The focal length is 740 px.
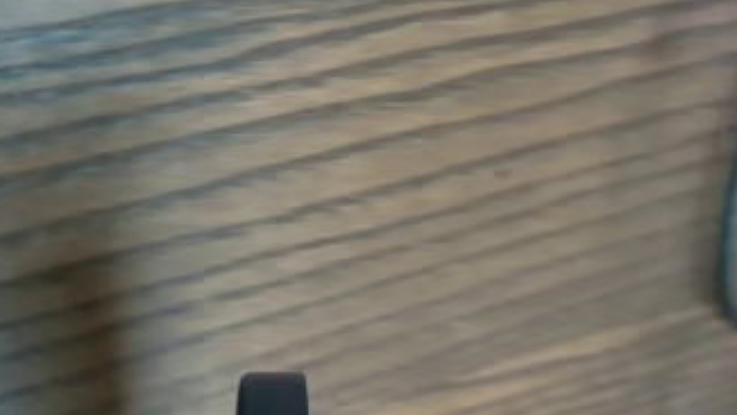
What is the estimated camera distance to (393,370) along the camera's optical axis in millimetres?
176

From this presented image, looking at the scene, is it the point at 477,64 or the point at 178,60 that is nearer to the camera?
the point at 178,60

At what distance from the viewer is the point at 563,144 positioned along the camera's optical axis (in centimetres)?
17.8

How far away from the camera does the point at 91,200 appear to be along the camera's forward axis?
0.116 m

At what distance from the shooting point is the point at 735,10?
7.68 inches

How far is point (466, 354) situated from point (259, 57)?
0.328ft

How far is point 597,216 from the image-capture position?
0.197 metres

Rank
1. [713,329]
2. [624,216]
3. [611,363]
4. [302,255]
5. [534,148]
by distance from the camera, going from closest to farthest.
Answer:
[302,255]
[534,148]
[624,216]
[611,363]
[713,329]

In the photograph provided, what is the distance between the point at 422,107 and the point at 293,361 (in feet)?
0.194

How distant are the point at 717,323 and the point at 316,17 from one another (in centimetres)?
19.7

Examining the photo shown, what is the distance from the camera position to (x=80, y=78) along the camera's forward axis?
0.107 metres

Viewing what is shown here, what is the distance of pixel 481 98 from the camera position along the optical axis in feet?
0.516

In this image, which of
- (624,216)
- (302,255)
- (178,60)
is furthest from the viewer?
(624,216)

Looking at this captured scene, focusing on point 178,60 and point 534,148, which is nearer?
point 178,60

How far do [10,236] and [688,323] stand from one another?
0.213 meters

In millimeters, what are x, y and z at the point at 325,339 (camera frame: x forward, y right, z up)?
(158, -10, -28)

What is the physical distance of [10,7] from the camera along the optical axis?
0.098 m

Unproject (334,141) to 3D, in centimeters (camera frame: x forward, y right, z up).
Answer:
(13.9, -0.7, 1.2)

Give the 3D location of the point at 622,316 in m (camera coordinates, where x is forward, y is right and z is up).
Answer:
(0.225, 0.073, -0.032)

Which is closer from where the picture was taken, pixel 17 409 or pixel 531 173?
pixel 17 409

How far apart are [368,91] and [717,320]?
0.584 feet

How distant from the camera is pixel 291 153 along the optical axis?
13.5cm

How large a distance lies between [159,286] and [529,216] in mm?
92
